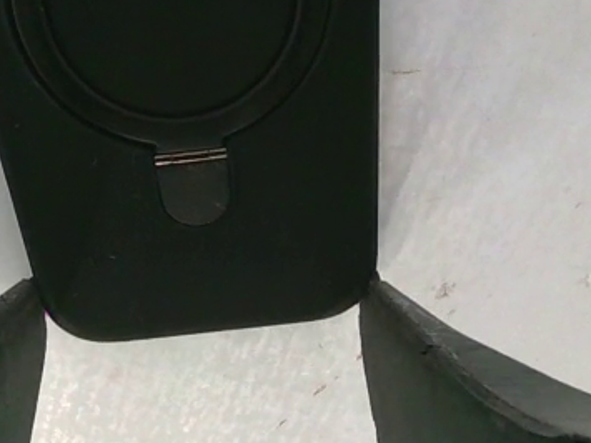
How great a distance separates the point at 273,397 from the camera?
0.174 m

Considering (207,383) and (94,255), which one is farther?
(207,383)

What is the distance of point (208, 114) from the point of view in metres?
0.122

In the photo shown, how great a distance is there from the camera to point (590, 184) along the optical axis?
0.156 m

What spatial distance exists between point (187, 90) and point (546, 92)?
0.254 ft

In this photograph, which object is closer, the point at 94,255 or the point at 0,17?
the point at 0,17

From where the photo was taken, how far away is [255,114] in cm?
12.3

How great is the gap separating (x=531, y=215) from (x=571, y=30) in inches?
1.67

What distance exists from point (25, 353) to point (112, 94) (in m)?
0.053

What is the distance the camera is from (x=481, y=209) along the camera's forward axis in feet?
0.509

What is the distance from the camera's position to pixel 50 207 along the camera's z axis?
12.6 centimetres

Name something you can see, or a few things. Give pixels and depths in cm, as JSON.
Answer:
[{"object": "black phone case", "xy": [178, 65], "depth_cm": 11.6}]

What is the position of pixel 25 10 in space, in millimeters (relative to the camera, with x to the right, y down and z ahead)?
(-47, -37, 107)

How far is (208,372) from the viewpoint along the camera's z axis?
167mm

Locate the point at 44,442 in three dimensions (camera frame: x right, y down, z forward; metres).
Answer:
(-0.069, 0.060, 0.170)

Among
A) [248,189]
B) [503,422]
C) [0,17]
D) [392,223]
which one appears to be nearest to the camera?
[503,422]

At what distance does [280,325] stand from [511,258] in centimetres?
5.8

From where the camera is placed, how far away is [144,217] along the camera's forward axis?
130 mm
